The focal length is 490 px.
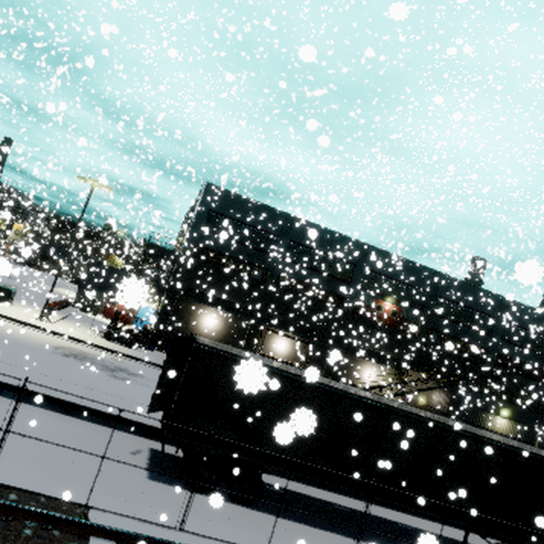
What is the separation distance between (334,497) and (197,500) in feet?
22.3

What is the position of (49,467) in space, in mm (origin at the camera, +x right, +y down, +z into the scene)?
(-5688, 4917, 12549)

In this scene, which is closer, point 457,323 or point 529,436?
point 529,436

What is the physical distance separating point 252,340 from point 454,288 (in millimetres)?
21300

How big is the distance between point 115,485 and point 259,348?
28405mm

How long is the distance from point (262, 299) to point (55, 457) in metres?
32.1

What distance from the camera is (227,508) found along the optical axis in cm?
1420

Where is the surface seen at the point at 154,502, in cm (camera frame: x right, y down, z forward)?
(-304, 583, 1284)

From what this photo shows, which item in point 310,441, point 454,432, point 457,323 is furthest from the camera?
point 457,323

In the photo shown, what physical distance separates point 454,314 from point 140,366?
3312 cm

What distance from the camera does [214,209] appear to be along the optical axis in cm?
4399

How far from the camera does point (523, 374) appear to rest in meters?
52.0

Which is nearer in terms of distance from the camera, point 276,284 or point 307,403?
point 307,403

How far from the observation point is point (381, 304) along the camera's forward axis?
48.1m

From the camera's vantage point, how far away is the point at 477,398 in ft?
136

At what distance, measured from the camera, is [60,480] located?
38.5 ft

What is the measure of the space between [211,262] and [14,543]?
36043 millimetres

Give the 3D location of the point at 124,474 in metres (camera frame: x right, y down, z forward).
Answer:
(-4.14, 5.56, 13.81)

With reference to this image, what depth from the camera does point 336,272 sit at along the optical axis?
47091 mm

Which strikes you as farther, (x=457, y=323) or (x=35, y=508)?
(x=457, y=323)

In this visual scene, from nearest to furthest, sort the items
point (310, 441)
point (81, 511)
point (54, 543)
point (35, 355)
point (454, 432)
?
1. point (54, 543)
2. point (81, 511)
3. point (310, 441)
4. point (454, 432)
5. point (35, 355)

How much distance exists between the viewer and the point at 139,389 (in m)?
23.8

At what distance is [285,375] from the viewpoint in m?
15.1
